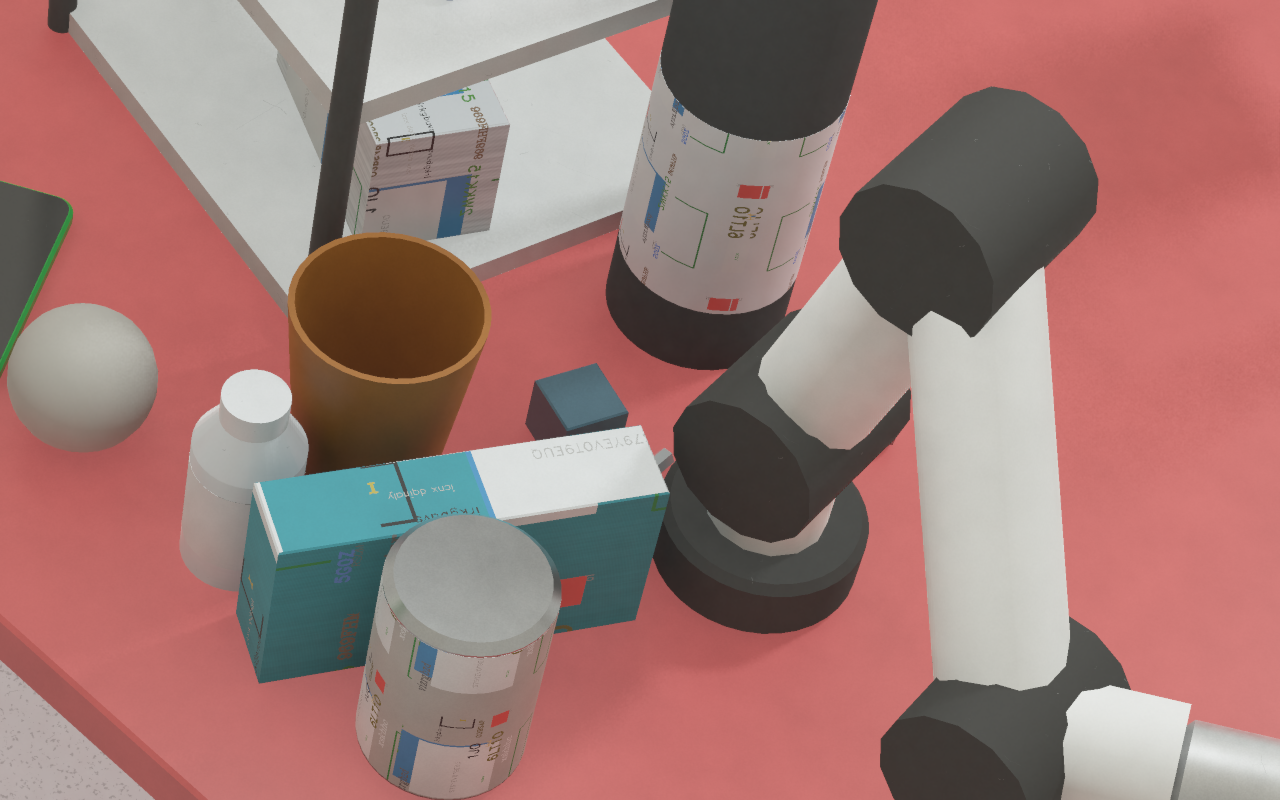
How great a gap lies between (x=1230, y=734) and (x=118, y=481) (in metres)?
0.509

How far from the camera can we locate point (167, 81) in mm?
1759

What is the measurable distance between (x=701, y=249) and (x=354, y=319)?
0.166 m

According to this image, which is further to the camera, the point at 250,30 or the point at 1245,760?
the point at 250,30

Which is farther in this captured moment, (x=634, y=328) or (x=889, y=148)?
(x=889, y=148)

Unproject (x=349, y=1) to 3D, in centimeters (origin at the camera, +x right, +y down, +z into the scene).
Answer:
(-12.2, -16.8, 150.9)

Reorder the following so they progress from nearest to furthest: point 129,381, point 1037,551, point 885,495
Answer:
point 1037,551, point 129,381, point 885,495

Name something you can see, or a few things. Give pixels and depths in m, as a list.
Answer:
- can (456, 655): 1.443 m
- cup (383, 333): 1.613 m

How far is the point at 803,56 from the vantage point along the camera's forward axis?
1.559m

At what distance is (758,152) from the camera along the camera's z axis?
1601mm

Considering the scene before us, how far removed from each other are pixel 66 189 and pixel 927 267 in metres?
0.500

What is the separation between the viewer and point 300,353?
60.53 inches

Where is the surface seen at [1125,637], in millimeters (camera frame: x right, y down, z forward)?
(223, 109, 1646)

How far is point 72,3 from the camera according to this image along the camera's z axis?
177.5 cm

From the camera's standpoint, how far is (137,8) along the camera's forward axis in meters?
1.789

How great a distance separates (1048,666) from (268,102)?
0.538m

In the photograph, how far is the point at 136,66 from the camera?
176.2 cm

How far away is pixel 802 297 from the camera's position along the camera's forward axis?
1.754 m
